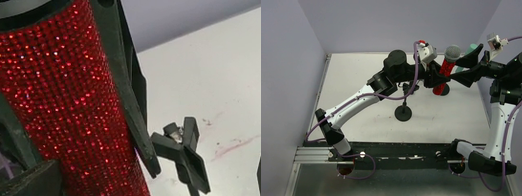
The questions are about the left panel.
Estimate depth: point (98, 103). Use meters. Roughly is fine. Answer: 0.14
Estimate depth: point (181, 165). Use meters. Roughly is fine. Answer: 0.37
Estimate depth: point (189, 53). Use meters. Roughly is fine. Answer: 0.93
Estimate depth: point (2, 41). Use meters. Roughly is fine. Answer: 0.11
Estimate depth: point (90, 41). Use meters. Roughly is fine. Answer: 0.13
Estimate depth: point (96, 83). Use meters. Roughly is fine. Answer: 0.14
